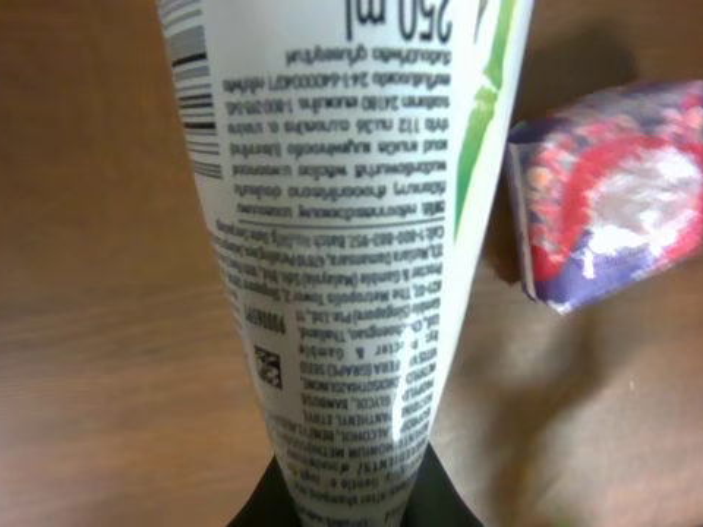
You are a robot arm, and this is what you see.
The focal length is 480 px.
Question: Is the spot at column 532, row 458 less than 200 millimeters out from the lens?
(a) No (b) Yes
Answer: (a) No

Question: Is the spot at column 671, row 426 less than 950 millimeters out from the lens?
(a) Yes (b) No
Answer: (a) Yes

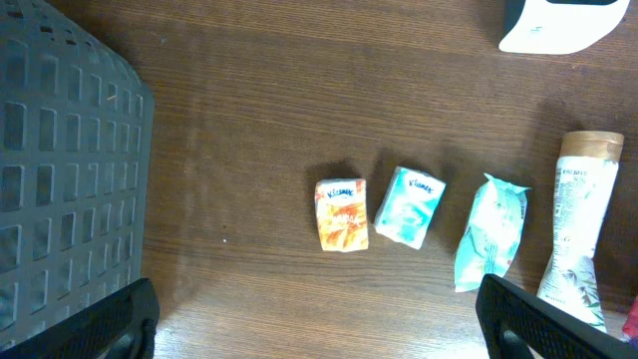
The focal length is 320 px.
Question: Is the spot at column 264, row 82 less than 150 millimeters out from the lens?
(a) No (b) Yes
Answer: (a) No

Question: Is the spot at column 416, row 89 less than 700 millimeters out from the lens?
(a) No (b) Yes
Answer: (b) Yes

